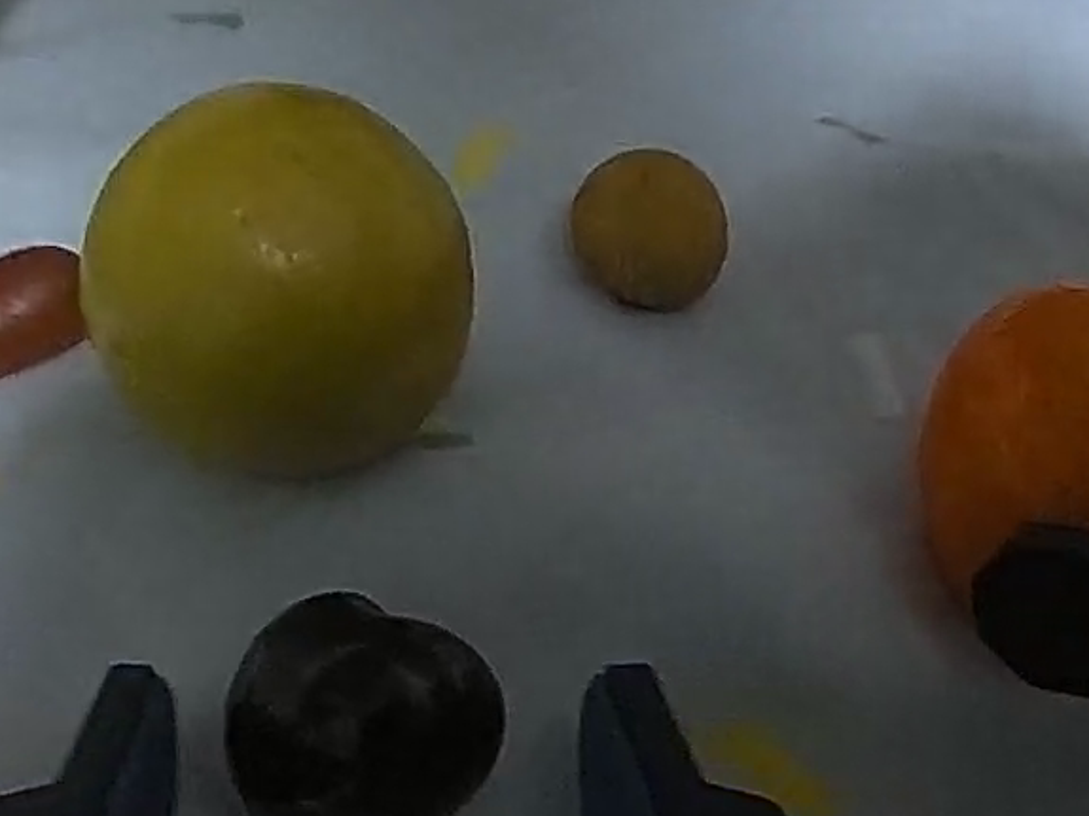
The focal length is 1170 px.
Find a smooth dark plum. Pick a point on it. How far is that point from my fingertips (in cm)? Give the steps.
Where the fingertips would meet: pixel (374, 700), depth ≈ 13.1 cm
Smooth dark plum: pixel (364, 722), depth ≈ 11.0 cm
Ahead = object depth - fingertip depth = 11.0 - 13.1 = -2.1 cm
Right of the fingertips ≈ -0.1 cm
Down from the fingertips ≈ -0.3 cm
Total distance = sqrt(ahead^2 + right^2 + down^2) = sqrt((-2.1)^2 + (-0.1)^2 + (-0.3)^2) = 2.1 cm
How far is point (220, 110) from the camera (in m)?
0.14
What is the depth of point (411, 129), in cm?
19.3
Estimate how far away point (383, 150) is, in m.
0.14
